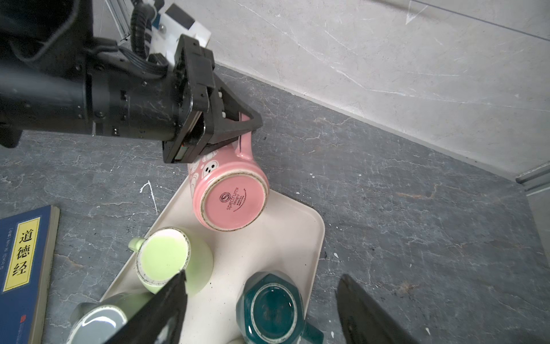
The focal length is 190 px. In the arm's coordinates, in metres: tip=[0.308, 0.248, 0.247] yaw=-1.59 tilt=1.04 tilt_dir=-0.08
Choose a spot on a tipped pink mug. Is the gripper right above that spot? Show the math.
Tipped pink mug: pixel (230, 192)
Going straight down, the gripper lands at: (253, 294)
Offset right in the image ≈ -0.029 m
Offset up in the image ≈ 0.079 m
Image right, in the arm's axes = (cos(yaw), sin(yaw)) = (cos(-1.59), sin(-1.59)) = (-0.019, -1.000)
Image up, in the arm's axes = (-sin(yaw), cos(yaw)) = (1.000, -0.019)
Move = offset right × image right + offset up × image up = -0.029 × (-0.019, -1.000) + 0.079 × (1.000, -0.019) = (0.080, 0.027) m
Goal = tip + move = (0.308, 0.248) + (0.080, 0.027) = (0.388, 0.275) m
Length of the move = √(0.080² + 0.027²) = 0.084 m
Lined up (within 0.02 m)? 0.084 ≥ 0.02, so no
